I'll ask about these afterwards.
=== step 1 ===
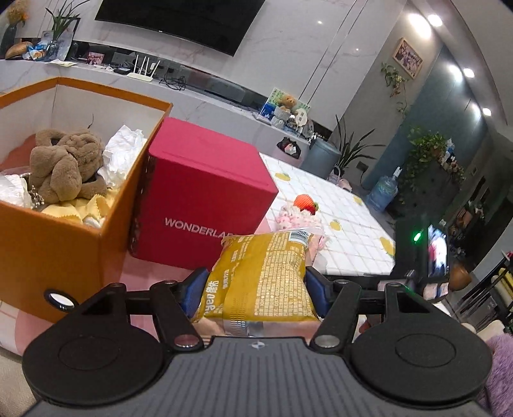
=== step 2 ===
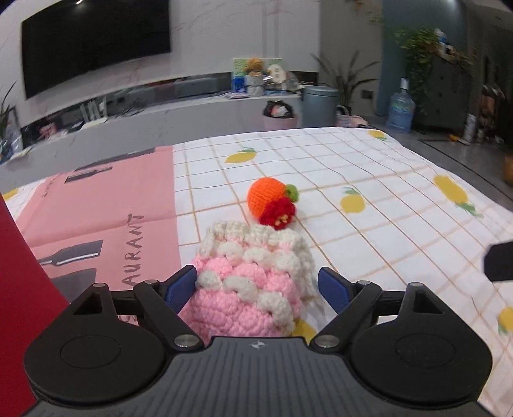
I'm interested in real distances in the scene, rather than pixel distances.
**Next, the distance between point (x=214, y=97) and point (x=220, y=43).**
Approximately 0.42 m

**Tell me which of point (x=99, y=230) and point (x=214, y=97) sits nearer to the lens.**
Point (x=99, y=230)

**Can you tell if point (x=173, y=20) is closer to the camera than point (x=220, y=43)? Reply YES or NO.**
YES

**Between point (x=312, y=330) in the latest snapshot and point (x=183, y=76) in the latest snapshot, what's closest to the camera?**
Point (x=312, y=330) in the latest snapshot

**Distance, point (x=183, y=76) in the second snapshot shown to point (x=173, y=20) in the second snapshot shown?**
Approximately 0.44 m

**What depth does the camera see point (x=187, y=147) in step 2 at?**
Approximately 0.38 m

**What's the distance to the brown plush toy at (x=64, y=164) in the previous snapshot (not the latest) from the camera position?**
Approximately 0.18 m

